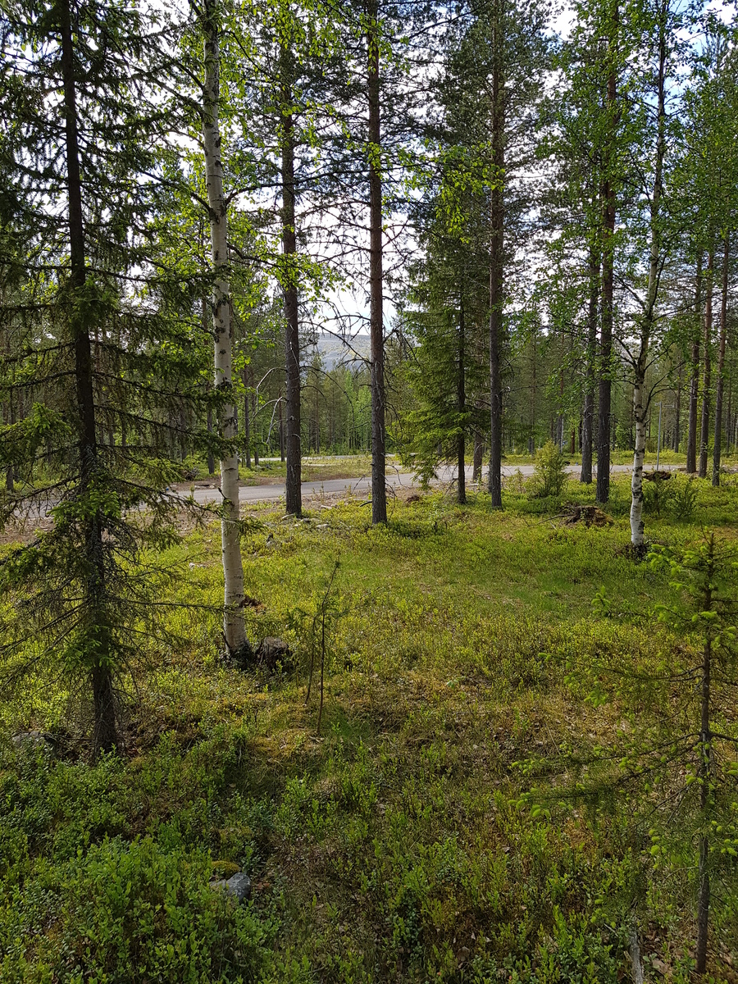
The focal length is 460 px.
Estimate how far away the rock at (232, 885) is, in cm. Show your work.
Endpoints: (209, 886), (251, 886)
Real size ≈ 30.1 cm
Size in pixels = 251 − 209 = 42 px
Depth = focal length × real size / size in pixels = 460 × 30.1 / 42 = 329.7 cm
